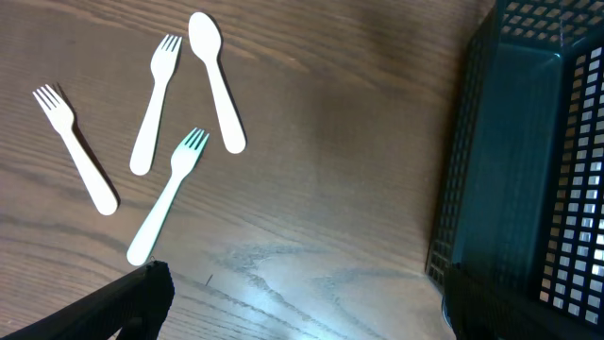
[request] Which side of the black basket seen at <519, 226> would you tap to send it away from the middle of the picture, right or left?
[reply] left
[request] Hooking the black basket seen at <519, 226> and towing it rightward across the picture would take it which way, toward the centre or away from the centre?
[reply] away from the centre
